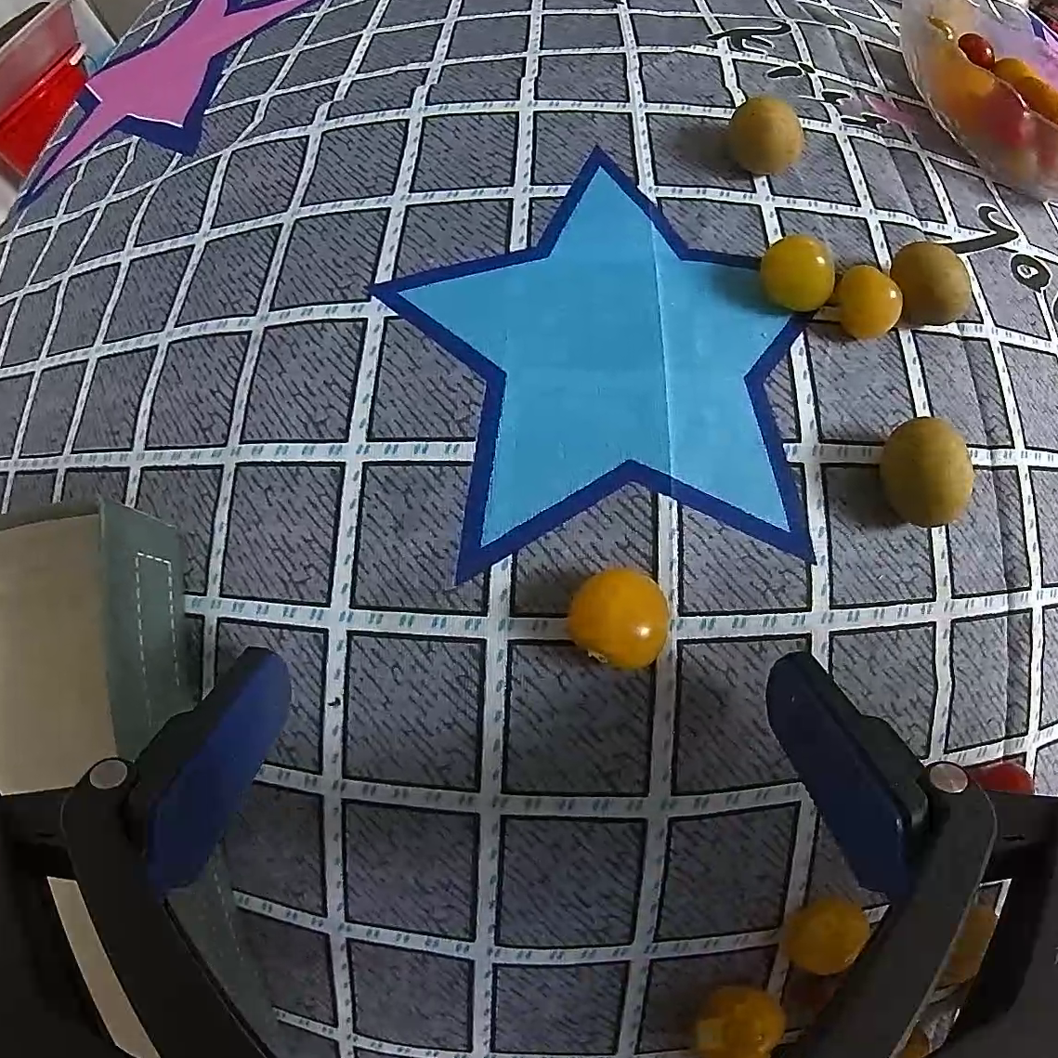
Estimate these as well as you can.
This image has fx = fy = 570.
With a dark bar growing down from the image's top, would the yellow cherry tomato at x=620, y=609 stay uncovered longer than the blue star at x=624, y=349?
yes

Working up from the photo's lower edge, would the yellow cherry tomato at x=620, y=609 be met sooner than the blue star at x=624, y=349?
yes

